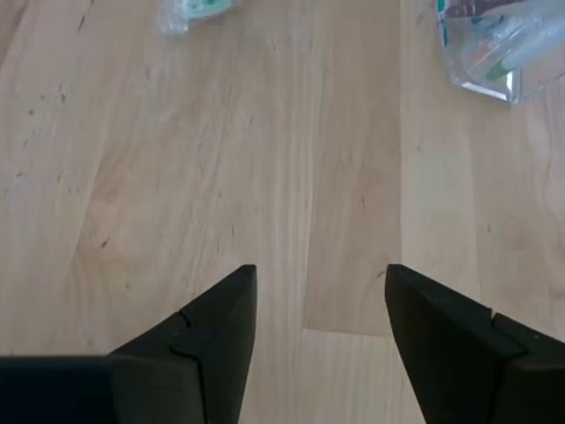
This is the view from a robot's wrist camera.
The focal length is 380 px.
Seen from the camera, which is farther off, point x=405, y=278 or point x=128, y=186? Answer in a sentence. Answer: Ranking point x=405, y=278 and point x=128, y=186 by depth, the farther comes out as point x=128, y=186.
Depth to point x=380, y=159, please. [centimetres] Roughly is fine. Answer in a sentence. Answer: The estimated depth of point x=380, y=159 from the camera is 20 centimeters.
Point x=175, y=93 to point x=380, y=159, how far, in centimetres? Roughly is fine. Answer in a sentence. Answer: The segment joining point x=175, y=93 and point x=380, y=159 has a length of 11 centimeters.
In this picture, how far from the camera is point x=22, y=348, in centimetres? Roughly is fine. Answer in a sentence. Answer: Measured from the camera, point x=22, y=348 is 13 centimeters away.
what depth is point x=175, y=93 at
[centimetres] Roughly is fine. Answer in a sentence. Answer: Point x=175, y=93 lies at roughly 18 centimeters from the camera.
